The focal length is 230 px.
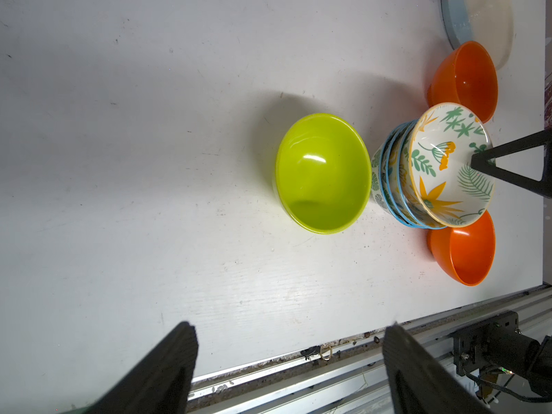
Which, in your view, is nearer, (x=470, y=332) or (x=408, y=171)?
(x=408, y=171)

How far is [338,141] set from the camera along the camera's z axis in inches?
9.63

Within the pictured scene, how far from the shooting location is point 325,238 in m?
0.288

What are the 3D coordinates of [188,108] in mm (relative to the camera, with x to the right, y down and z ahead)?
(-84, -90, 232)

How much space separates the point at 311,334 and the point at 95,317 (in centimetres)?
21.7

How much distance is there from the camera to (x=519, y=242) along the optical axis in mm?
456

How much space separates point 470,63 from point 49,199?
0.530 meters

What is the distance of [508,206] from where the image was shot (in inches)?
17.30

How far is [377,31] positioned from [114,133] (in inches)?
13.62

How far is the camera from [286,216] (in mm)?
269

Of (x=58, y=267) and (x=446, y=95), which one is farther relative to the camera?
(x=446, y=95)

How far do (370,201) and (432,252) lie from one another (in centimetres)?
12.7

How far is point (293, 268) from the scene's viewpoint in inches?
10.76

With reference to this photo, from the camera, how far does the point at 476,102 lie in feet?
1.105

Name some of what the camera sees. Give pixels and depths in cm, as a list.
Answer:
- lime-green bowl (321, 171): 26.8 cm

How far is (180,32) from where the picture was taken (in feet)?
0.748

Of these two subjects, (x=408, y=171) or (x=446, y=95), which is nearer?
(x=408, y=171)

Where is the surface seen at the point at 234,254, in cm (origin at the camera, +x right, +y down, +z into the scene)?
(-4.2, 4.7, 25.0)
